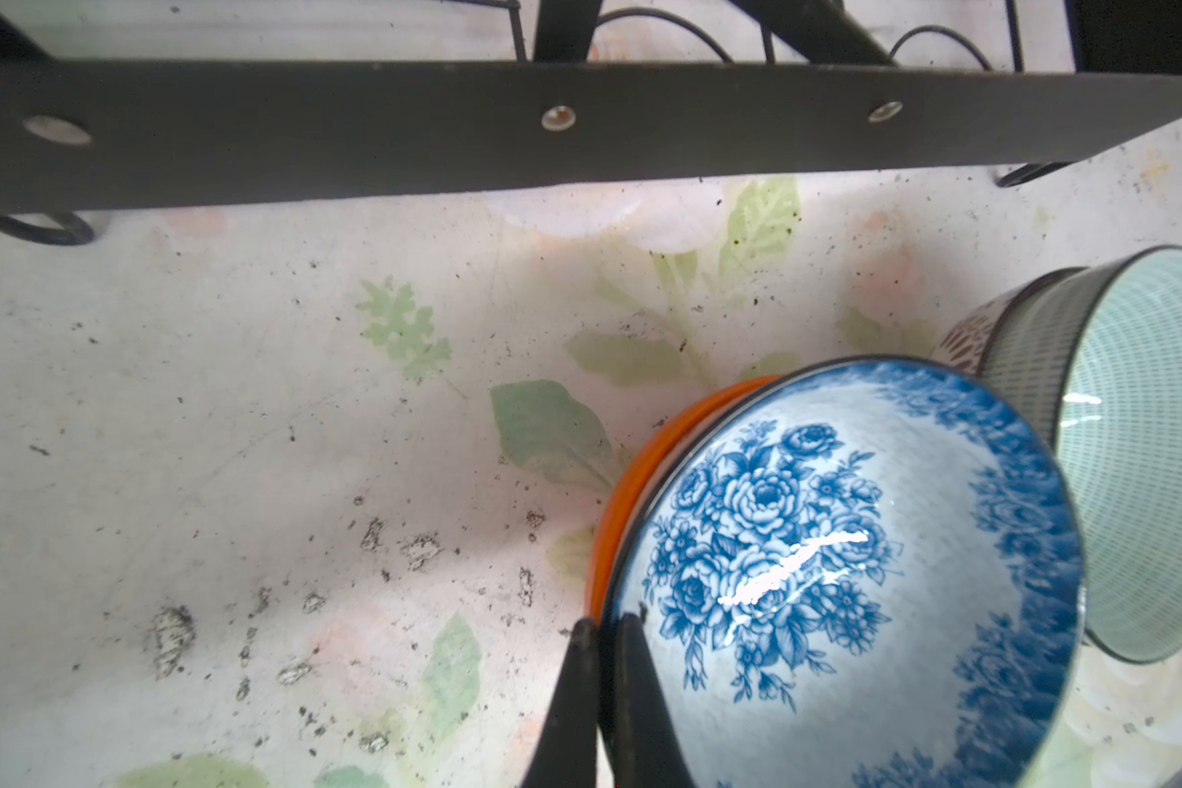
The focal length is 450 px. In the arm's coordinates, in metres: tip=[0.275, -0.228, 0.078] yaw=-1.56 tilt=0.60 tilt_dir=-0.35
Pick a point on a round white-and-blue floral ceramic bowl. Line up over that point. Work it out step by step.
Round white-and-blue floral ceramic bowl: at (849, 569)
Where the gripper would land: (558, 561)
Gap right in the picture ≈ 0.079 m
Gap up in the picture ≈ 0.005 m
Picture right, in the arm's axes = (cos(yaw), sin(yaw)) = (cos(-1.56), sin(-1.56)) = (0.011, -1.000)
Picture up, in the arm's axes = (-sin(yaw), cos(yaw)) = (1.000, 0.011)
Move = gap right * picture right + gap up * picture up = 0.079 * (0.011, -1.000) + 0.005 * (1.000, 0.011) = (0.006, -0.079) m
New position = tip + move = (0.275, -0.228) + (0.006, -0.079) = (0.281, -0.307) m
Distance to move = sqrt(0.006^2 + (-0.079)^2) = 0.079 m
Lined up to begin with (within 0.02 m)? 0.079 >= 0.02, so no
